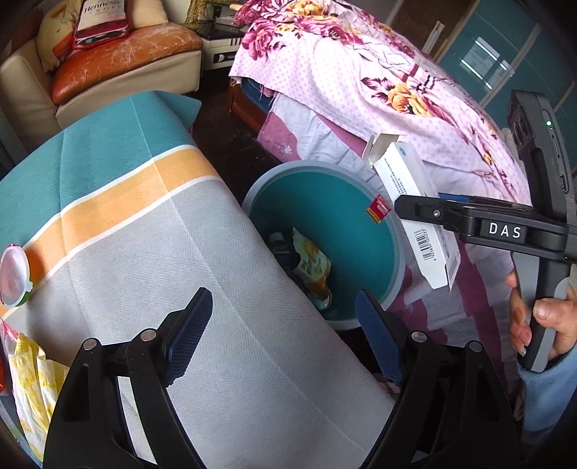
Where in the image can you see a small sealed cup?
(14, 274)

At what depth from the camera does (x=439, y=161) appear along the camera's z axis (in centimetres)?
28.3

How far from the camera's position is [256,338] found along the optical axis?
5.86 inches

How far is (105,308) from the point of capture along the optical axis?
12.4 cm

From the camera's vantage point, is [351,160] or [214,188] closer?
[214,188]

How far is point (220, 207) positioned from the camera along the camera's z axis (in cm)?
18.4

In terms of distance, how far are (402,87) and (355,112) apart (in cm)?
10.5

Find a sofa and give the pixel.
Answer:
[119,61]

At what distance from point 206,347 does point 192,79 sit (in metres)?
1.027

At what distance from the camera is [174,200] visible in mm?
176

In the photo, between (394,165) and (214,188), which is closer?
(394,165)

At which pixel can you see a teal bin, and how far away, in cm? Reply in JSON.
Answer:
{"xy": [346, 224], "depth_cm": 39.1}

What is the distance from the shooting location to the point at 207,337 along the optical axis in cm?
14.0

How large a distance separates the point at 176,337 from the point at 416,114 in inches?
16.18

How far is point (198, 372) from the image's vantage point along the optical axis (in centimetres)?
12.7

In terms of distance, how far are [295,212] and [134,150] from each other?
0.292 meters

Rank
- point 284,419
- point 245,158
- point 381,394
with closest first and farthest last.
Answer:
point 284,419 → point 381,394 → point 245,158

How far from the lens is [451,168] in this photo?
0.901ft

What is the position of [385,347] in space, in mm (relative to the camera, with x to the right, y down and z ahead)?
(42, 46, 75)

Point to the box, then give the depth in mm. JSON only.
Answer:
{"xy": [425, 255], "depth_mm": 151}

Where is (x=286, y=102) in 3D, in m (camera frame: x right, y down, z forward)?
(0.009, -0.316, 0.461)
